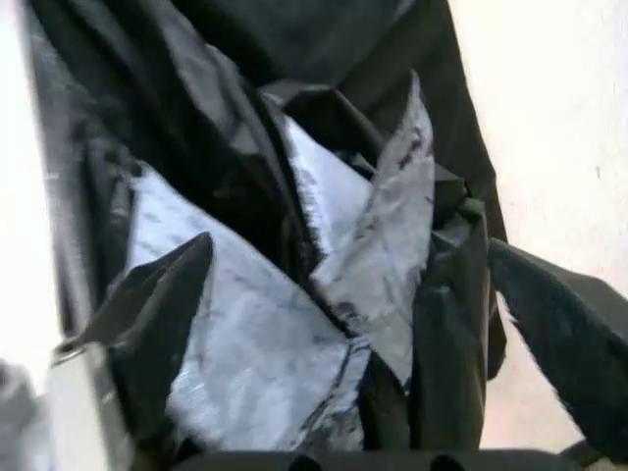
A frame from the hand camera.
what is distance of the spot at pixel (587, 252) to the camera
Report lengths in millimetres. It's 305 millimetres away.
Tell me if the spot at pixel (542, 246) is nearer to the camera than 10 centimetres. no
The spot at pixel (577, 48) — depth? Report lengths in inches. 8.6 inches from the camera.
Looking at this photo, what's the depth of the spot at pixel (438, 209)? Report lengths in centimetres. Roughly 14.5 centimetres from the viewpoint.
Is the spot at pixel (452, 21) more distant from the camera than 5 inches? yes
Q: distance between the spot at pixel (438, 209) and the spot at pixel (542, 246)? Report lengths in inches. Approximately 8.6 inches.
